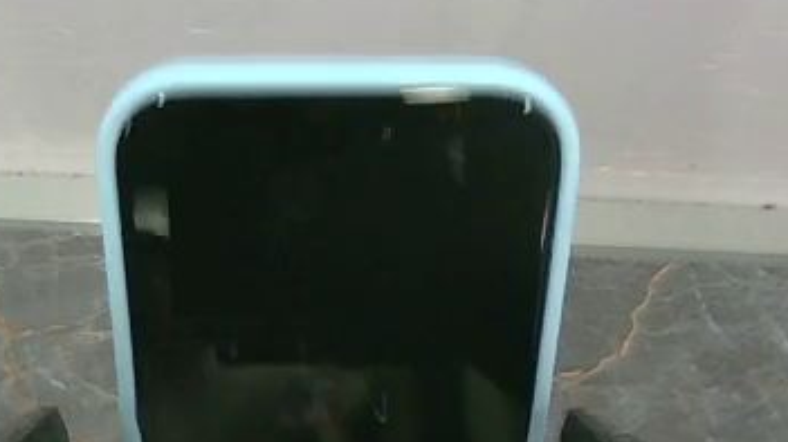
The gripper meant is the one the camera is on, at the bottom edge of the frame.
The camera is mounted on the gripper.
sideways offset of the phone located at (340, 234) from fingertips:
0.2 in right
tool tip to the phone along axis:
0.6 in
